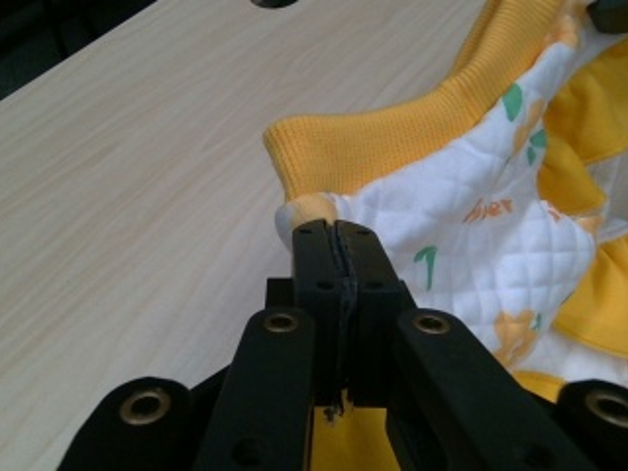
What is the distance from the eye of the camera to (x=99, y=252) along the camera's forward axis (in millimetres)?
251

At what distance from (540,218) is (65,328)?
234 millimetres

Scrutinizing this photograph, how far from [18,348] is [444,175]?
0.770ft

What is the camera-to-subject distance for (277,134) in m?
0.12

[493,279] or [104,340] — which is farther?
[104,340]

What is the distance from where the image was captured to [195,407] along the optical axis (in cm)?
5.9

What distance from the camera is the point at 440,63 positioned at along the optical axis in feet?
1.06

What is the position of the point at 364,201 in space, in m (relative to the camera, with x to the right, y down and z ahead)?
(0.013, -0.009, 0.117)

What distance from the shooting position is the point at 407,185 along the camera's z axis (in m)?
0.12

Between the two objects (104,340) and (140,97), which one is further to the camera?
(140,97)

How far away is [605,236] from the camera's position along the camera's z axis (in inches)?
9.16

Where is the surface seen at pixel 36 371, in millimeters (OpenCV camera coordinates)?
(-146, 72, 215)

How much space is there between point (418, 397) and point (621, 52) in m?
0.16

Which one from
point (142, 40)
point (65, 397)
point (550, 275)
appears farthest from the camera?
point (142, 40)

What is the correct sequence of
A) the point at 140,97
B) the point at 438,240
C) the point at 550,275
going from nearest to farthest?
the point at 438,240 < the point at 550,275 < the point at 140,97

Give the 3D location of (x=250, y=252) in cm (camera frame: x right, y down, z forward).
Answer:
(-3.8, 1.0, 24.8)

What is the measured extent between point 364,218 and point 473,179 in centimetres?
3.2

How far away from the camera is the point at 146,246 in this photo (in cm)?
25.2

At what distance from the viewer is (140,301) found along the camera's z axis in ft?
0.77

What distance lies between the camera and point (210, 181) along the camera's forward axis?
27.5 centimetres

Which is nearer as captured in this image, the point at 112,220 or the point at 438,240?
the point at 438,240

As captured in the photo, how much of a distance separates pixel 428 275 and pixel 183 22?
34.5cm
